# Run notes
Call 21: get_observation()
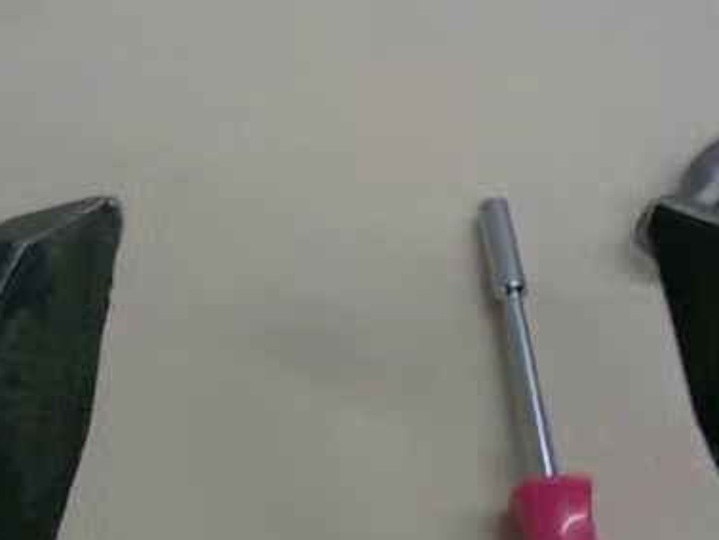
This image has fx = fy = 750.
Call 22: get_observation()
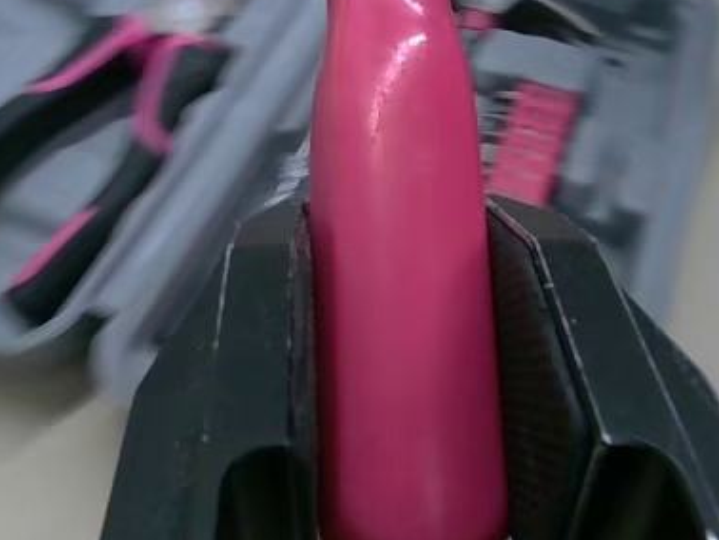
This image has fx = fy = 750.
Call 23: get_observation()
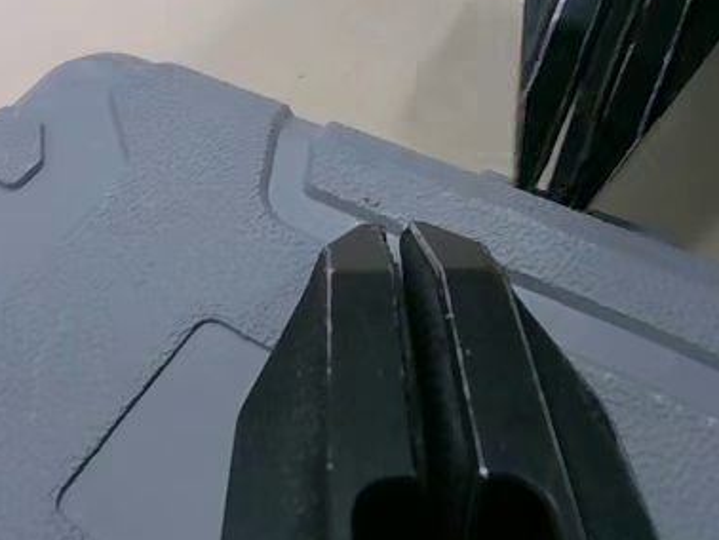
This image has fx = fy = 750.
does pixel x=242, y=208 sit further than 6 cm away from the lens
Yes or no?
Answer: yes
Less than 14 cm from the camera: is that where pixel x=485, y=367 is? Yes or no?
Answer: yes
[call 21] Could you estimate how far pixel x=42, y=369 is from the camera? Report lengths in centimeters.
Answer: 7.0
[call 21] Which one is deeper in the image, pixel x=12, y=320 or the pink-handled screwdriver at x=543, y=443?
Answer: pink-handled screwdriver at x=543, y=443
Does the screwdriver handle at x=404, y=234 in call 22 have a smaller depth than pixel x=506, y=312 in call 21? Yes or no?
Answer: yes
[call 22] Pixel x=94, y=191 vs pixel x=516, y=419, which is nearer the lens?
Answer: pixel x=516, y=419
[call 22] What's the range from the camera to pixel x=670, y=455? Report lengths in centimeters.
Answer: 5.7
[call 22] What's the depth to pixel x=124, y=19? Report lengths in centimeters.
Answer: 23.0
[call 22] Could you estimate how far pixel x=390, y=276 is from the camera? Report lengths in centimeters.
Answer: 7.8
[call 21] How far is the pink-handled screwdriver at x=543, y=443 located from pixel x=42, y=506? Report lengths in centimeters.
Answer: 11.2
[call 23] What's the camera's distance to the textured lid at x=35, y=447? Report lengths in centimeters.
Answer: 9.2
